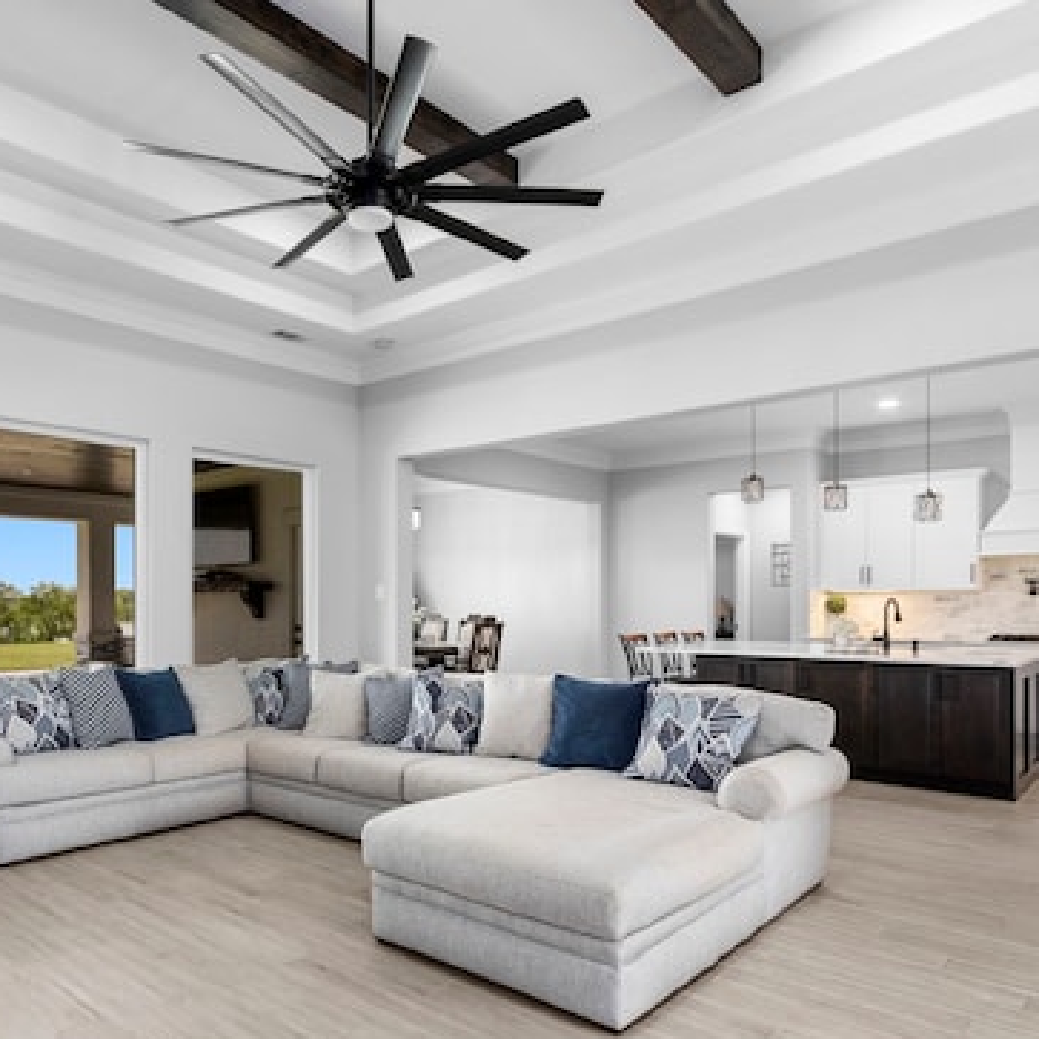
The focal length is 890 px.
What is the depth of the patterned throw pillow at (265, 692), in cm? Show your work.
Endpoints: (265, 664), (269, 727)
Real size ≈ 39.7 cm
Apparent size = √((269 − 265)² + (727 − 664)²) = 63 px
Distance from the camera = focal length × real size ÷ apparent size = 890 × 39.7 ÷ 63 = 560.8 cm
